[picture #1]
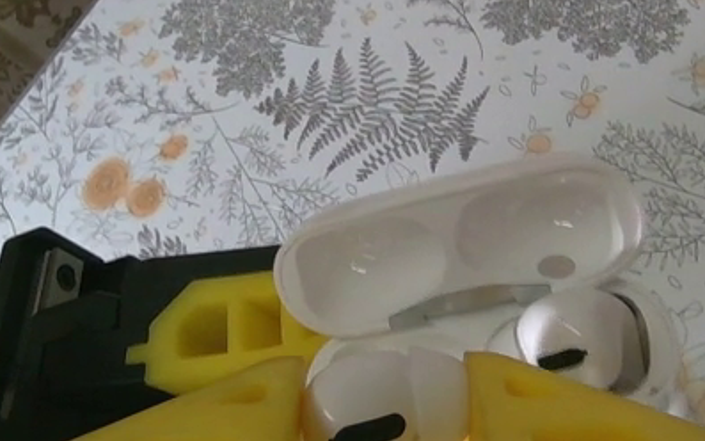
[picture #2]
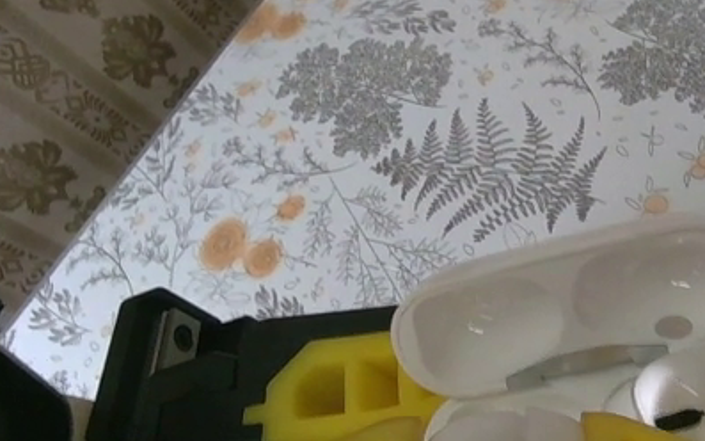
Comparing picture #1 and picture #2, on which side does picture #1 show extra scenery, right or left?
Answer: Right.
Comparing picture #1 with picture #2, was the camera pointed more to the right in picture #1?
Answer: Yes.
